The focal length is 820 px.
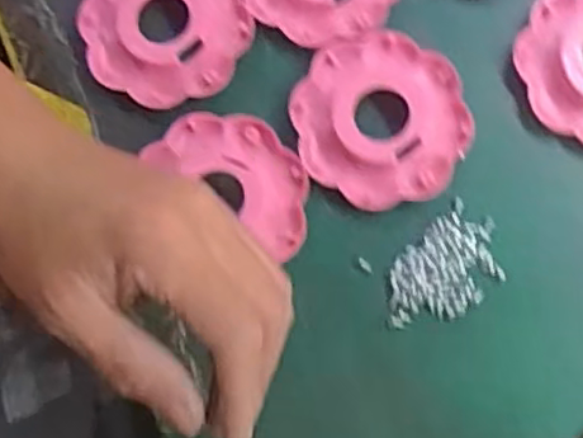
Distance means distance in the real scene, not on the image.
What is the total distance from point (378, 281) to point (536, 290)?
7.5cm

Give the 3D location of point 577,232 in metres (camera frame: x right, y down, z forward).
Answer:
(0.138, 0.006, 0.401)

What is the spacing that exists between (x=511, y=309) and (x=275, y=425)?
12.4cm

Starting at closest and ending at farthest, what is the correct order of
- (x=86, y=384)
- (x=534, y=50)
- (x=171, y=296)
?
(x=171, y=296) < (x=86, y=384) < (x=534, y=50)

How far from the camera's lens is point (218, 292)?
275 millimetres

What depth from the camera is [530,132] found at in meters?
0.411

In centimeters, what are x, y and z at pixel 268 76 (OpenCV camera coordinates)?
(-1.2, -7.2, 41.1)

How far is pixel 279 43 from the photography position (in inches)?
16.36

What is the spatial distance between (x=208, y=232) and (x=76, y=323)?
0.054 m

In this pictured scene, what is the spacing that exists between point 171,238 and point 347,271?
0.149 metres

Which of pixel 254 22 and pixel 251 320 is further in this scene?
pixel 254 22

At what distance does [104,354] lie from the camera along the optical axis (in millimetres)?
278

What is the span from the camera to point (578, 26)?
409 mm

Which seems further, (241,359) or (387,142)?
(387,142)

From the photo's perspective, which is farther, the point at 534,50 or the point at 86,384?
the point at 534,50

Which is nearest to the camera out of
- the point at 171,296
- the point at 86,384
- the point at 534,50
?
the point at 171,296

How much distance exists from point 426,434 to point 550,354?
6.9cm

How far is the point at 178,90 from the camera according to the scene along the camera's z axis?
413 mm

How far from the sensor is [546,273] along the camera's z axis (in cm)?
39.9

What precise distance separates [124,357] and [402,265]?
164 millimetres

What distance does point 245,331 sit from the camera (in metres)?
0.279

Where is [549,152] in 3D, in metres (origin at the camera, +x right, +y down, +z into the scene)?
(0.128, -0.033, 0.408)

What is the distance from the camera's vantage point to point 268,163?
0.403m
